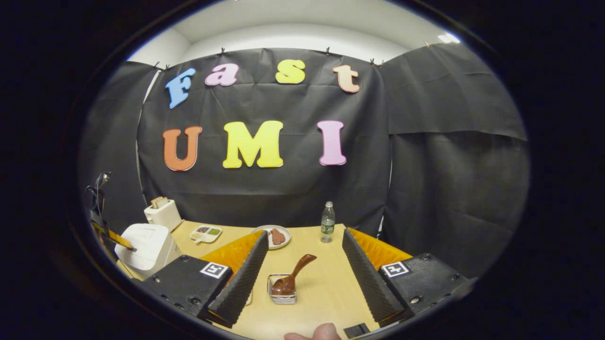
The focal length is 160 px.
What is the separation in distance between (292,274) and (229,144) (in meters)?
0.83

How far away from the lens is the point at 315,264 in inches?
18.98

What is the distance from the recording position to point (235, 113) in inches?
32.03

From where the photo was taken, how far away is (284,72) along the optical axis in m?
0.85

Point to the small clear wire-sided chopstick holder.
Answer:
(282, 288)

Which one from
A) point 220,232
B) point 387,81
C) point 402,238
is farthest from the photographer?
point 387,81

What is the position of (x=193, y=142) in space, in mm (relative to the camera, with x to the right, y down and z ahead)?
(-699, -218, 755)

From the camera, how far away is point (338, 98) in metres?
0.93

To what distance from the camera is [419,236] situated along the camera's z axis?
0.64m

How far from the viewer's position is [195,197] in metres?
0.78

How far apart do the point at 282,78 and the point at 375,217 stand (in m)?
1.33

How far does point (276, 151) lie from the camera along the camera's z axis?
2.909 feet

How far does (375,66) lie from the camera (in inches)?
37.17

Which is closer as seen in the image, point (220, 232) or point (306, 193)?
point (220, 232)

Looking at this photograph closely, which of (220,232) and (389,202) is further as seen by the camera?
(389,202)

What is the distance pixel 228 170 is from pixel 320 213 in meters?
0.65

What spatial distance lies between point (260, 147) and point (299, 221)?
0.58 m

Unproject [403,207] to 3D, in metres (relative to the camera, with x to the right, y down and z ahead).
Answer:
(0.658, 0.256, 0.824)
